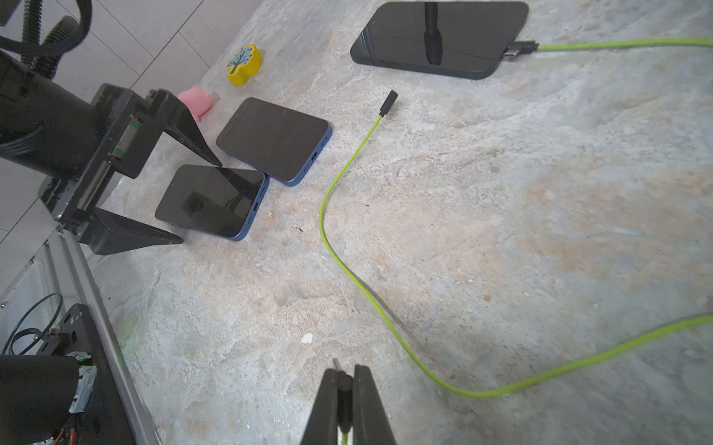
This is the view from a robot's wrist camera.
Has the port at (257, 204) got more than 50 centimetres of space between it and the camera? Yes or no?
No.
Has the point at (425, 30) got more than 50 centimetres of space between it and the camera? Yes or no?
No.
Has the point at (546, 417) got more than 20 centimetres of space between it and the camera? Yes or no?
No.
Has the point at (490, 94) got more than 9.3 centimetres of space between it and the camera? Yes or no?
Yes.
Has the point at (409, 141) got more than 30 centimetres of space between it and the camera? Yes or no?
No.
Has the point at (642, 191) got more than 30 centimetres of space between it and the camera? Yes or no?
No.
